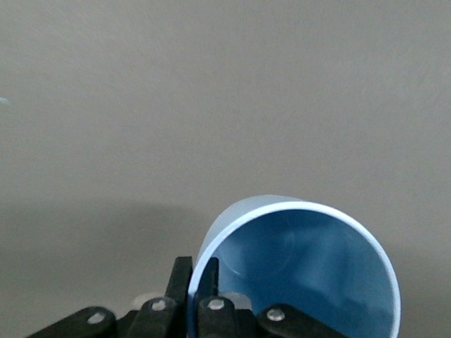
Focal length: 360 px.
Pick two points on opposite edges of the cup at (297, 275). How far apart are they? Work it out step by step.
True size ≈ 7.7 cm
Endpoints: (194, 270), (396, 280)
Size in the image = √((396 − 194)² + (280 − 270)²) = 202 px
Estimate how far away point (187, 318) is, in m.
0.132
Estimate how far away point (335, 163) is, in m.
0.345
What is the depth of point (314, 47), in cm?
33.8
